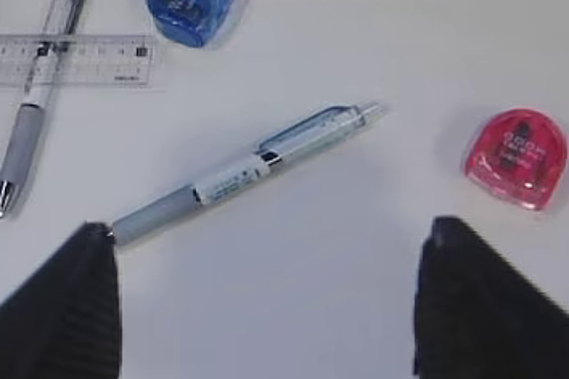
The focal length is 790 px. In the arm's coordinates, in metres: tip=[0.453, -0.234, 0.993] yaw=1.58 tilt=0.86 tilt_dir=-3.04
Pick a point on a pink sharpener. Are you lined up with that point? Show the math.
Pink sharpener: at (519, 158)
Going straight down, the gripper lands at: (314, 364)
Gap right in the picture ≈ 0.090 m
Gap up in the picture ≈ 0.079 m
Picture right, in the arm's axes = (cos(yaw), sin(yaw)) = (cos(1.58), sin(1.58)) = (-0.009, 1.000)
Picture up, in the arm's axes = (-sin(yaw), cos(yaw)) = (-1.000, -0.009)
Move = gap right * picture right + gap up * picture up = 0.090 * (-0.009, 1.000) + 0.079 * (-1.000, -0.009) = (-0.080, 0.089) m
Target = tip + move = (0.453, -0.234) + (-0.080, 0.089) = (0.373, -0.145) m
Distance to move = sqrt((-0.080)^2 + 0.089^2) = 0.120 m
Lined up (within 0.02 m)? 0.120 >= 0.02, so no
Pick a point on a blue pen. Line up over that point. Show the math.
Blue pen: at (243, 177)
Going straight down, the gripper lands at: (314, 364)
Gap right in the picture ≈ -0.028 m
Gap up in the picture ≈ 0.078 m
Picture right, in the arm's axes = (cos(yaw), sin(yaw)) = (cos(1.58), sin(1.58)) = (-0.009, 1.000)
Picture up, in the arm's axes = (-sin(yaw), cos(yaw)) = (-1.000, -0.009)
Move = gap right * picture right + gap up * picture up = -0.028 * (-0.009, 1.000) + 0.078 * (-1.000, -0.009) = (-0.078, -0.029) m
Target = tip + move = (0.453, -0.234) + (-0.078, -0.029) = (0.375, -0.263) m
Distance to move = sqrt((-0.078)^2 + (-0.029)^2) = 0.083 m
Lined up before moving (within 0.02 m)? 0.083 >= 0.02, so no
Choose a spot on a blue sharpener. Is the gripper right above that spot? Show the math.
Blue sharpener: at (188, 7)
Going straight down, the gripper lands at: (314, 364)
Gap right in the picture ≈ -0.055 m
Gap up in the picture ≈ 0.168 m
Picture right, in the arm's axes = (cos(yaw), sin(yaw)) = (cos(1.58), sin(1.58)) = (-0.009, 1.000)
Picture up, in the arm's axes = (-sin(yaw), cos(yaw)) = (-1.000, -0.009)
Move = gap right * picture right + gap up * picture up = -0.055 * (-0.009, 1.000) + 0.168 * (-1.000, -0.009) = (-0.168, -0.057) m
Target = tip + move = (0.453, -0.234) + (-0.168, -0.057) = (0.285, -0.291) m
Distance to move = sqrt((-0.168)^2 + (-0.057)^2) = 0.177 m
Lined up (within 0.02 m)? 0.177 >= 0.02, so no
